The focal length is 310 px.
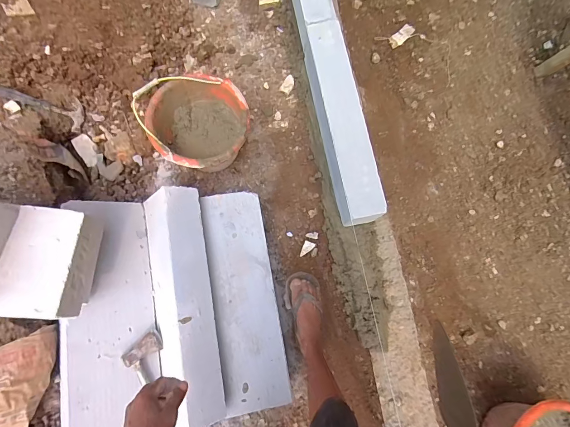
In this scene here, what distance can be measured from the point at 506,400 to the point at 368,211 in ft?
2.26

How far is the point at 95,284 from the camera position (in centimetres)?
75.5

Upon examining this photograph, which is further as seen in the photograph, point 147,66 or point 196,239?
point 147,66

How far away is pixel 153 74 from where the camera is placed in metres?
1.02

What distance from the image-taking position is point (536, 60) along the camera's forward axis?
41.90 inches

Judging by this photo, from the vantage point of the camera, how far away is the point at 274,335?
2.750 ft

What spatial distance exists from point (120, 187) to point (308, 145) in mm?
615

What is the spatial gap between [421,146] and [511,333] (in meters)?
0.63

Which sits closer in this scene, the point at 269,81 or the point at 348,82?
the point at 348,82

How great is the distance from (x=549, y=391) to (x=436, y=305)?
378 millimetres

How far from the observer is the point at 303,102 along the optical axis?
1.04 metres

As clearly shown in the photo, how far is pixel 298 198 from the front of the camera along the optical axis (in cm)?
102.0

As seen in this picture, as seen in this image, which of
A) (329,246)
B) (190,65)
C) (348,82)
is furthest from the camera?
(190,65)

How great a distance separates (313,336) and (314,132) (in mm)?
621

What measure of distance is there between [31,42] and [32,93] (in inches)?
6.63

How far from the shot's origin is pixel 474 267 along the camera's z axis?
96.6 centimetres

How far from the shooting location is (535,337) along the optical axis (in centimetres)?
93.0

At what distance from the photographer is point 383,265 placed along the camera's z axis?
94.5 centimetres

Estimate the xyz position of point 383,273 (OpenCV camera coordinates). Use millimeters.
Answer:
(298, 182, 945)

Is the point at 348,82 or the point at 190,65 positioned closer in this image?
the point at 348,82

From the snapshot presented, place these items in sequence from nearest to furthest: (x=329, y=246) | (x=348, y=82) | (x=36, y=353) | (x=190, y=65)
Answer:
1. (x=36, y=353)
2. (x=348, y=82)
3. (x=329, y=246)
4. (x=190, y=65)

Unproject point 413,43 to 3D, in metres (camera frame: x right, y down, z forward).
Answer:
(0.443, -0.586, 1.075)

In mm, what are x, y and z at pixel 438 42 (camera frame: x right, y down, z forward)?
(535, -596, 1085)
